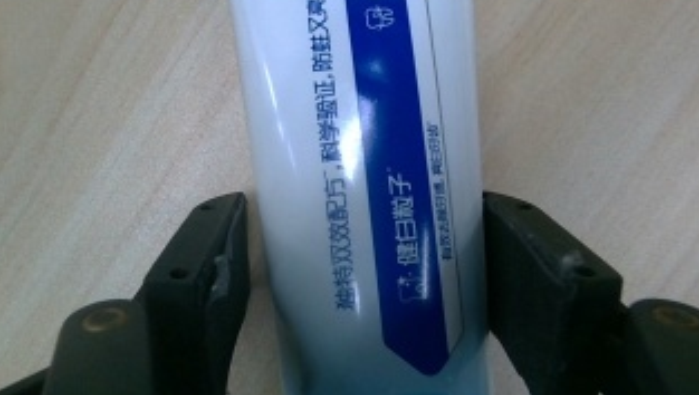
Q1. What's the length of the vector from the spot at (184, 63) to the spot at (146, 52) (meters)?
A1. 0.009

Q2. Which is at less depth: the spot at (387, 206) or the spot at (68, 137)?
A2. spot at (387, 206)

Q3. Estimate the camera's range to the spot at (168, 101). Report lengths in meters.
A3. 0.110

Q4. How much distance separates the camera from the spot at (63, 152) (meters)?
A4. 0.108

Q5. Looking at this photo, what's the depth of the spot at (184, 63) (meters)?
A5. 0.110

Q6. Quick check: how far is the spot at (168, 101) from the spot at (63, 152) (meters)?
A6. 0.027

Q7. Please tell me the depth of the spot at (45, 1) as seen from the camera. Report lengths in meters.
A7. 0.106

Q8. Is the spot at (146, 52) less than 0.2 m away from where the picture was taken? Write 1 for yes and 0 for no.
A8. 1

